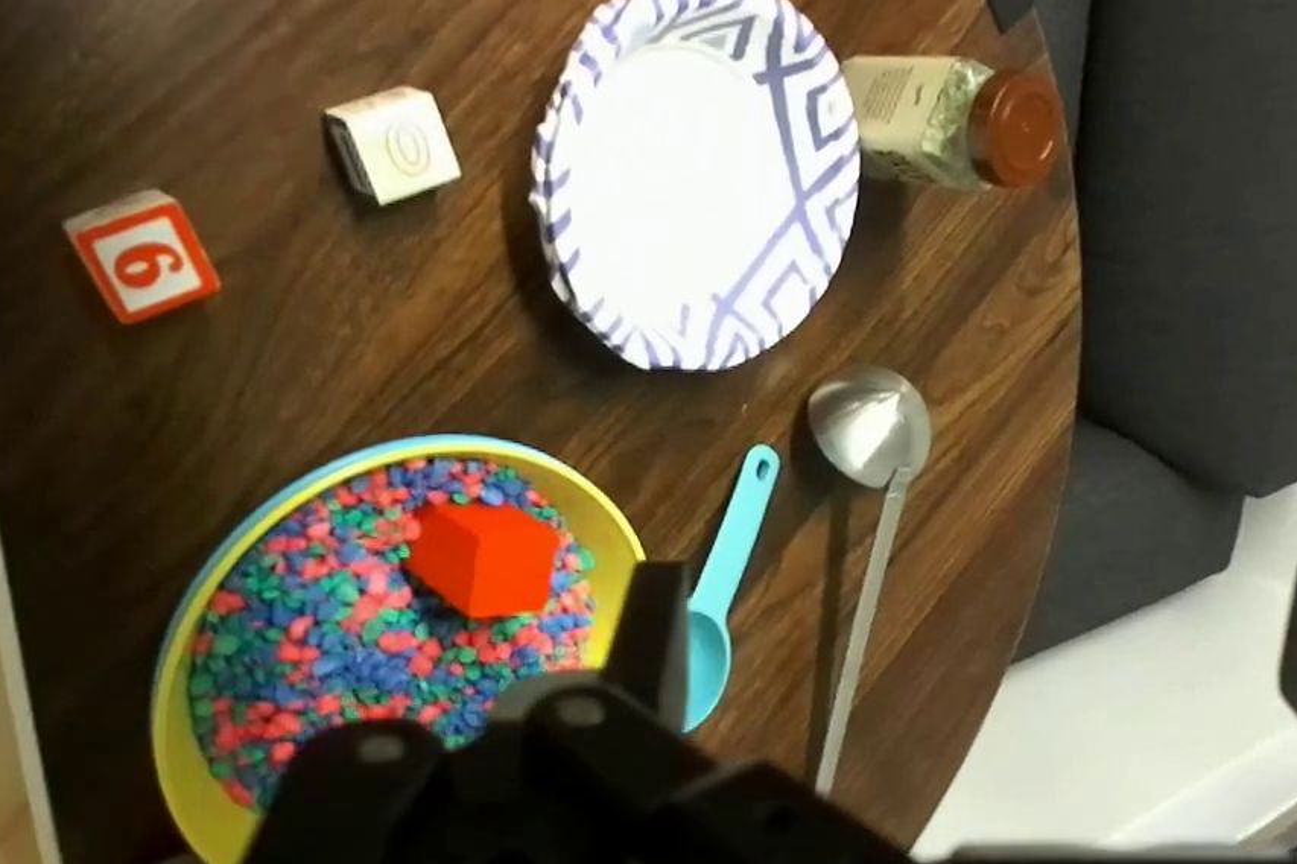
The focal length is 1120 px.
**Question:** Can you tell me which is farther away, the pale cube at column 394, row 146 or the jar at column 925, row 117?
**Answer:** The jar.

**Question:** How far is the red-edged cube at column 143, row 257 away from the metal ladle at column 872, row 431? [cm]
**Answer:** 30.6 cm.

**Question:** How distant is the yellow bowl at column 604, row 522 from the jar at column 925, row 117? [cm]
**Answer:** 20.7 cm.

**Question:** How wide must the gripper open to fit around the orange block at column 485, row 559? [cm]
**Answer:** 3.8 cm.

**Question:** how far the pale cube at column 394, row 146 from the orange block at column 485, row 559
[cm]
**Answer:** 14.1 cm.

